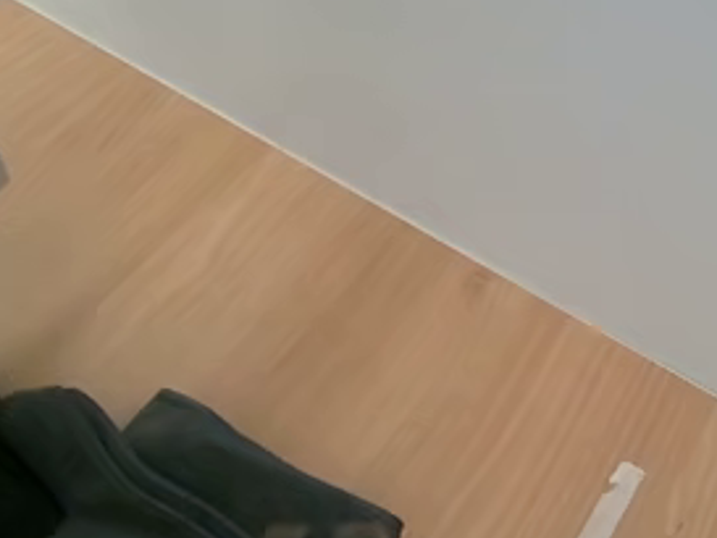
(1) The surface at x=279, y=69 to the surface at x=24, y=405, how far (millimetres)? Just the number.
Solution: 200
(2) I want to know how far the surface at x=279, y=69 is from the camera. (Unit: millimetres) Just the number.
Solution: 509
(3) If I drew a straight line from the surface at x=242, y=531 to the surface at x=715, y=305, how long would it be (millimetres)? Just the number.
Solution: 224
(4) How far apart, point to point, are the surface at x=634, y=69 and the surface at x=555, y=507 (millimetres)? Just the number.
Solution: 190
